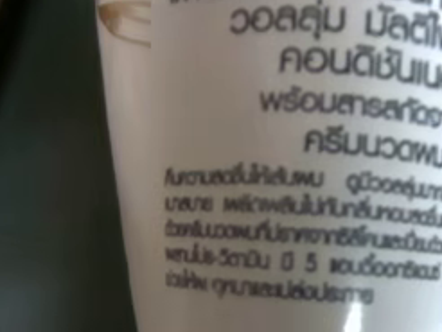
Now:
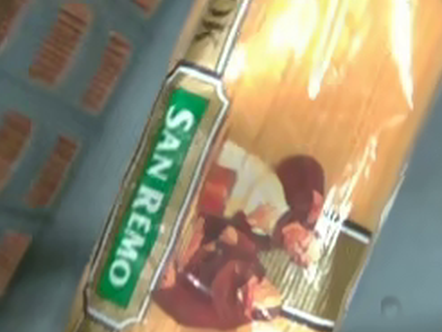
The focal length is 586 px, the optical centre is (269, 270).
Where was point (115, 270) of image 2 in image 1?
out of view
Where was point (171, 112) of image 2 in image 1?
out of view
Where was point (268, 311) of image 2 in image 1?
out of view
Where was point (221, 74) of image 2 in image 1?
out of view
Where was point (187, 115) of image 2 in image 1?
out of view
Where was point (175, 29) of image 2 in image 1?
out of view
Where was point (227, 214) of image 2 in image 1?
out of view
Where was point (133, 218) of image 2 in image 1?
out of view
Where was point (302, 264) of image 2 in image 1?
out of view
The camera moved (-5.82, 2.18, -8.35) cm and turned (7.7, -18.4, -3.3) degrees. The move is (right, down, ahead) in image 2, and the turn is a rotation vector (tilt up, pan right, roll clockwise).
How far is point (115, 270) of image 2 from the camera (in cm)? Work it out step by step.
In image 1: out of view, so can't triangulate
Depth by eye ≈ 17.6 cm
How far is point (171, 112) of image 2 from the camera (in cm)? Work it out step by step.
In image 1: out of view, so can't triangulate
Depth by eye ≈ 17.3 cm
